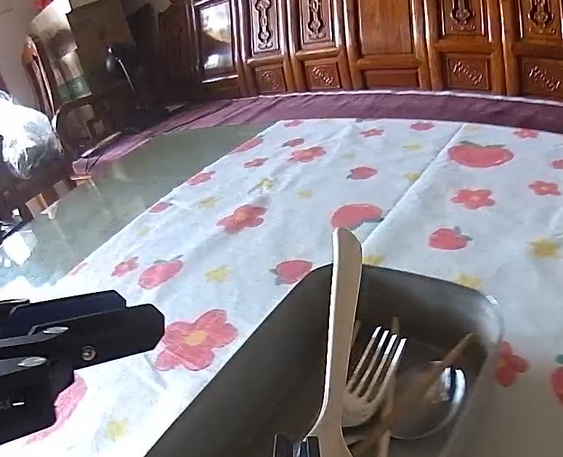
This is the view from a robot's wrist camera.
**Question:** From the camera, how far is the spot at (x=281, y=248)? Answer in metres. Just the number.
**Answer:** 0.412

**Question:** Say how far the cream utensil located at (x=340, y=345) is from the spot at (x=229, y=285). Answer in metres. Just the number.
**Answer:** 0.244

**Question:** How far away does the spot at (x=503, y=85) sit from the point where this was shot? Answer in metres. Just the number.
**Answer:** 1.083

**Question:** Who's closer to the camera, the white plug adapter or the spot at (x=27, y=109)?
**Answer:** can't see any white plug adapter

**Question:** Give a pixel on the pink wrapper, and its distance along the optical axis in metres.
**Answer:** no pink wrapper in view

